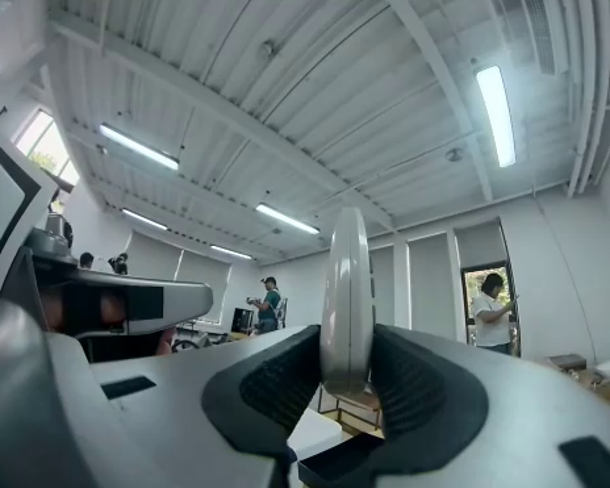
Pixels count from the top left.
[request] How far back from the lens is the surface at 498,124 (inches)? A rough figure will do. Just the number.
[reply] 42
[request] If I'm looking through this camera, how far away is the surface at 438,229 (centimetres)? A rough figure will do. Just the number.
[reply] 314
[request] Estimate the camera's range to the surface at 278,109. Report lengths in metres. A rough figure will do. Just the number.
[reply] 1.93
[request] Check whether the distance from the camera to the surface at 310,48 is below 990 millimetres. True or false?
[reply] false
